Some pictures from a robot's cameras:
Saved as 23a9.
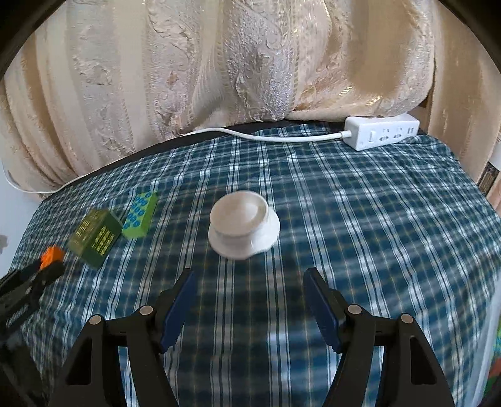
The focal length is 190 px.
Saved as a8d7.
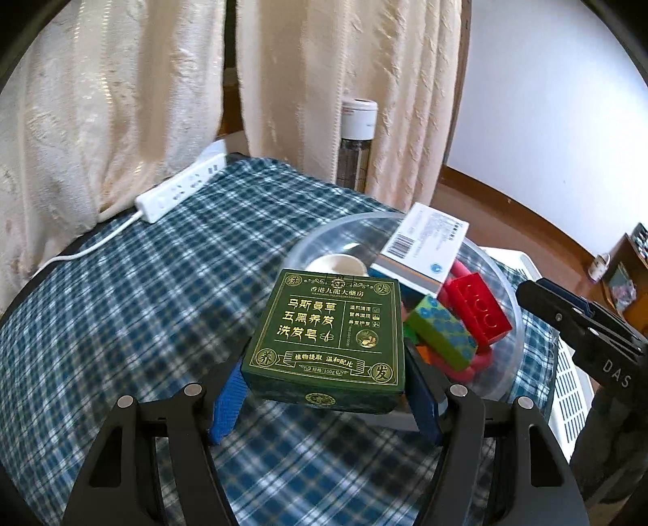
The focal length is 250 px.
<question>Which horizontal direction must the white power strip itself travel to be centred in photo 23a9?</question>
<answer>left</answer>
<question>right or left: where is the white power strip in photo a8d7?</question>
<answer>left</answer>
